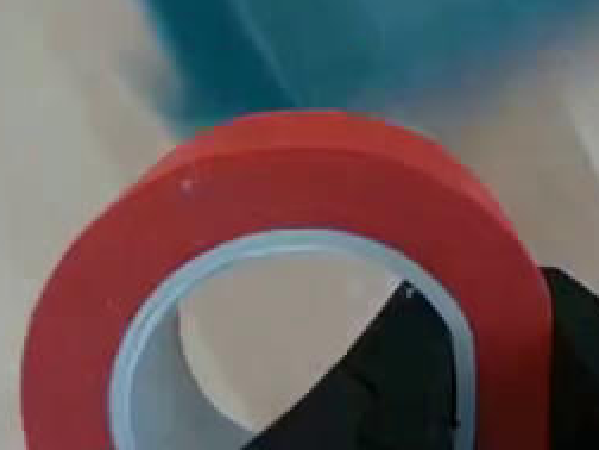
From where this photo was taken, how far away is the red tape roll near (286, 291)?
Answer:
Approx. 26.9cm
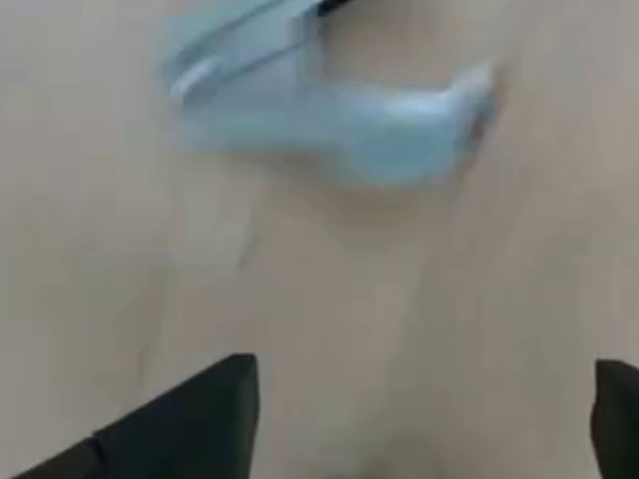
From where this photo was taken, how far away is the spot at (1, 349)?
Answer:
Approx. 13.2cm
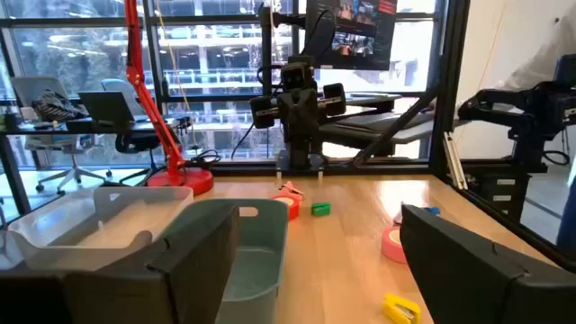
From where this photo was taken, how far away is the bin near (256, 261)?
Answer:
Approx. 41.1cm
